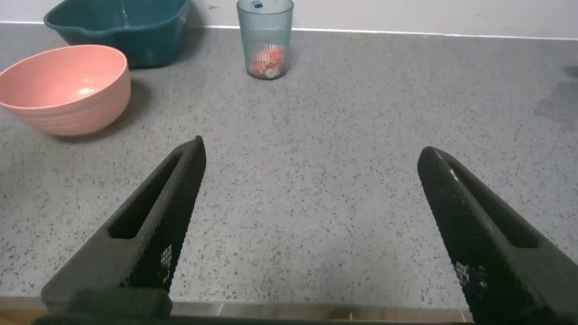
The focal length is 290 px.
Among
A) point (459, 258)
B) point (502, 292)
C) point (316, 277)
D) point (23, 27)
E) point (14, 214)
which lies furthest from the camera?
point (23, 27)

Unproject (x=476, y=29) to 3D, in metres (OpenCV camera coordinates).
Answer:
(0.401, -0.288, 0.614)

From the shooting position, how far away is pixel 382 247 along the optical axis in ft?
0.929

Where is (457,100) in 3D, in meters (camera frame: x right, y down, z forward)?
(0.267, -0.102, 0.456)

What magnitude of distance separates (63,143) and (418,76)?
546 millimetres

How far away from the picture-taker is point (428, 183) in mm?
118

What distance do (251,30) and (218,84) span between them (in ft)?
0.334

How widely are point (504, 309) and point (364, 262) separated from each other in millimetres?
208

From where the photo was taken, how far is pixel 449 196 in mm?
101

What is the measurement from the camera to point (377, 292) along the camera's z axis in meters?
0.254

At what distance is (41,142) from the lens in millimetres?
377

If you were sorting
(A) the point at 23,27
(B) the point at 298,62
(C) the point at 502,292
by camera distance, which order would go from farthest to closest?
1. (A) the point at 23,27
2. (B) the point at 298,62
3. (C) the point at 502,292

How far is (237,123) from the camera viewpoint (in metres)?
0.409

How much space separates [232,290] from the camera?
0.253 m

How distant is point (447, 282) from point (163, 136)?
361 millimetres

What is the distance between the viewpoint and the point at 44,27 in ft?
2.024

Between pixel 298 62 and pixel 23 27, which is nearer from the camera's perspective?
pixel 298 62

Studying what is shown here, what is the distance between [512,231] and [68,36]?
0.571m

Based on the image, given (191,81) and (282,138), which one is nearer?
(282,138)

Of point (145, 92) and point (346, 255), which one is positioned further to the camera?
point (145, 92)

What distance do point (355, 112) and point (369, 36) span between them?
27.5 cm

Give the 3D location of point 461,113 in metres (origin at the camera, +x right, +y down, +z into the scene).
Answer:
(0.260, -0.078, 0.434)

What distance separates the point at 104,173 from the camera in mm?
342
